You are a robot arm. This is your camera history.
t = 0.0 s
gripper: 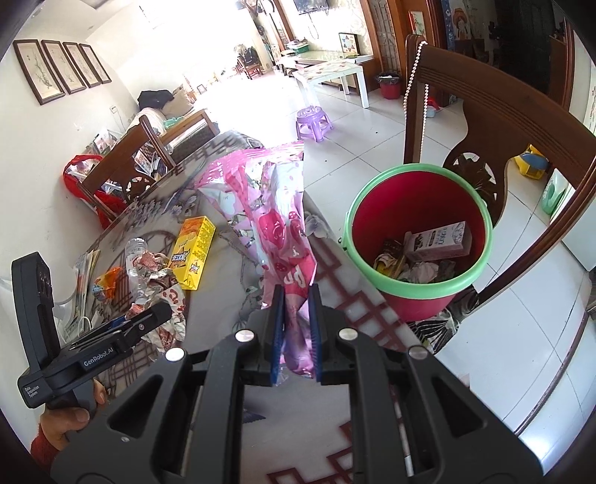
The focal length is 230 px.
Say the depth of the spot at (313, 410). About 201 millimetres.
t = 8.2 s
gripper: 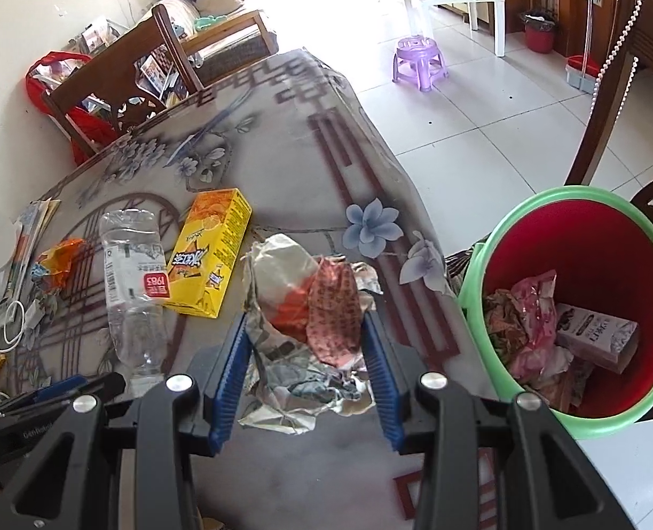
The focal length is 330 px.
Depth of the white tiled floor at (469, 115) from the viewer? About 1349 millimetres.
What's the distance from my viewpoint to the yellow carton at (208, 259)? About 288 millimetres.
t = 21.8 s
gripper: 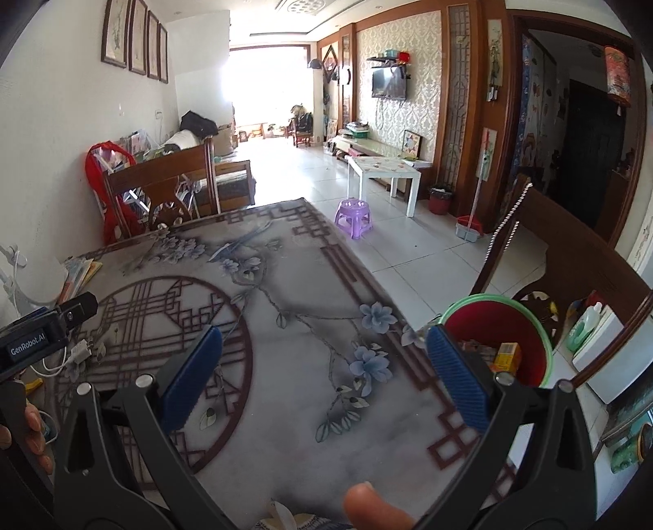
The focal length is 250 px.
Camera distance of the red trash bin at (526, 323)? About 357 millimetres.
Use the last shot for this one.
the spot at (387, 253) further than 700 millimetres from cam Yes.
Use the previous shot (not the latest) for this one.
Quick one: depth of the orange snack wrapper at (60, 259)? About 384 millimetres.
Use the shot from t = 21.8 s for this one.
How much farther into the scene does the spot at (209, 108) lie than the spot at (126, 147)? About 1823 millimetres.
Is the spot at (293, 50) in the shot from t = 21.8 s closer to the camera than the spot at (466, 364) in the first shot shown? No.
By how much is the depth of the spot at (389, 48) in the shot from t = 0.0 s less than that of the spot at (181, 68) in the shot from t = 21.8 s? 702 millimetres.
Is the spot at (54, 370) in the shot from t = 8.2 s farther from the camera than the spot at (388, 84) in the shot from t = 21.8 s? No.
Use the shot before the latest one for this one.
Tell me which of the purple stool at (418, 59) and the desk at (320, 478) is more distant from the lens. The purple stool.
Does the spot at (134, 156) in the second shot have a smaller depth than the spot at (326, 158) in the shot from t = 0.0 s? Yes.
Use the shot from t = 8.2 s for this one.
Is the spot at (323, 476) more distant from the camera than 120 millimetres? Yes.
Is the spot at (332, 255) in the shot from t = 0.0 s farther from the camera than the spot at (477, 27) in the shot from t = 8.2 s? No.
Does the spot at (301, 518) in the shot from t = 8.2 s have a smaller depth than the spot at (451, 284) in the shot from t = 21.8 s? Yes.
